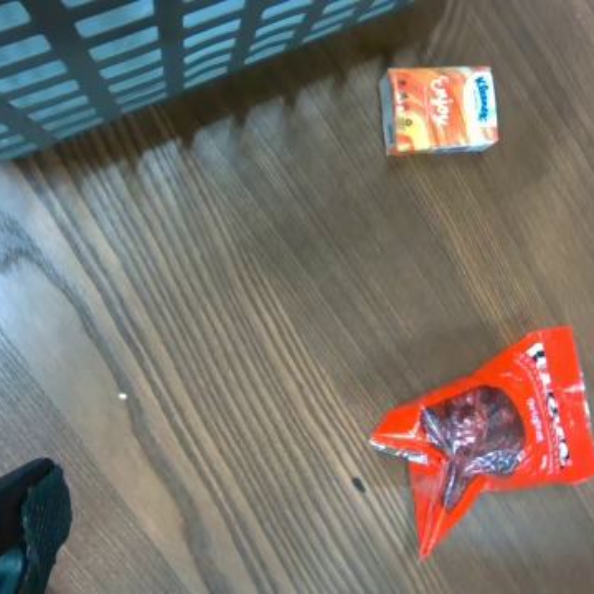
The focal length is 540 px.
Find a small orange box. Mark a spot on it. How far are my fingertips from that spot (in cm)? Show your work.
Where the fingertips would meet: at (330, 488), depth ~ 9.5 cm
Small orange box: at (439, 99), depth ~ 34.6 cm
Forward = object depth - fingertip depth = 34.6 - 9.5 = 25.1 cm
Right of the fingertips ~ 6.8 cm
Down from the fingertips ~ -16.2 cm
Distance = sqrt(forward**2 + right**2 + down**2) = sqrt(25.1**2 + 6.8**2 + (-16.2)**2) = 30.6 cm
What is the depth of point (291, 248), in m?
0.354
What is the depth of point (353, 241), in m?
0.364
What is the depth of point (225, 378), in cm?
34.6
